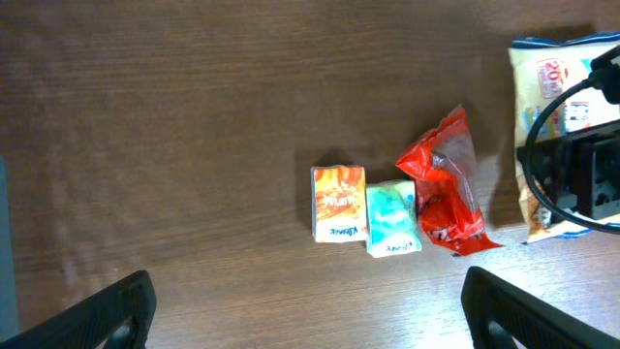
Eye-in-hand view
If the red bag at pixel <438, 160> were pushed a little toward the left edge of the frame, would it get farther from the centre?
No.
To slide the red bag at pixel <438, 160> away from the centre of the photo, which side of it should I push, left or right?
Left.
